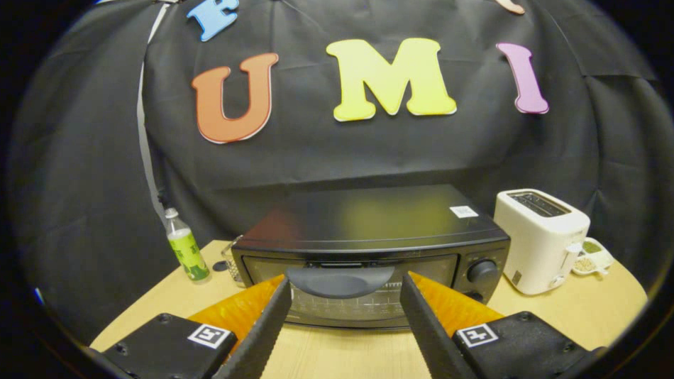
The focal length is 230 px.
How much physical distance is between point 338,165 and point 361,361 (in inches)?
19.88

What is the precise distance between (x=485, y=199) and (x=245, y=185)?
0.701m

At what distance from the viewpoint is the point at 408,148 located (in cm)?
58.1

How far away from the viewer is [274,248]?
236 mm

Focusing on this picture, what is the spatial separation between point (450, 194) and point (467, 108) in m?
0.375

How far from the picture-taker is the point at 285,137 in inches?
24.01

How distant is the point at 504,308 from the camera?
25.5cm

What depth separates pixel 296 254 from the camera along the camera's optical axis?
0.747ft

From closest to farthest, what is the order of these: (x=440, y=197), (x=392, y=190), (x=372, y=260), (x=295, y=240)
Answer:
(x=372, y=260)
(x=295, y=240)
(x=440, y=197)
(x=392, y=190)

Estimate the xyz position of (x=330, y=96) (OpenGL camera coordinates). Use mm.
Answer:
(-19, 293, -591)

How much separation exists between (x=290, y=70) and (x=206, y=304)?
2.332 ft

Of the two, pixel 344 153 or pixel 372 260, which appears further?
pixel 344 153

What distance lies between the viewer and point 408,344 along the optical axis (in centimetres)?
24.3

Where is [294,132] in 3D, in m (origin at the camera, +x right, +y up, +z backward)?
(-0.117, 0.178, -0.606)

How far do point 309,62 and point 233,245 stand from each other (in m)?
0.603

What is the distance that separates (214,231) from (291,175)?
1.200ft

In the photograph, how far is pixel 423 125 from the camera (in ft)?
1.871

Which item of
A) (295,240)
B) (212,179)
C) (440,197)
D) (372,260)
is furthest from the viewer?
(212,179)

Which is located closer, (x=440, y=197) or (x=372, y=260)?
(x=372, y=260)

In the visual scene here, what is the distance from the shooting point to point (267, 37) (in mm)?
571

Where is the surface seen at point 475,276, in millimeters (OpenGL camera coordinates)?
(144, -104, -195)

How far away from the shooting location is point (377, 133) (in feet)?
1.926

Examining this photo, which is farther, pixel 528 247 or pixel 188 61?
pixel 188 61
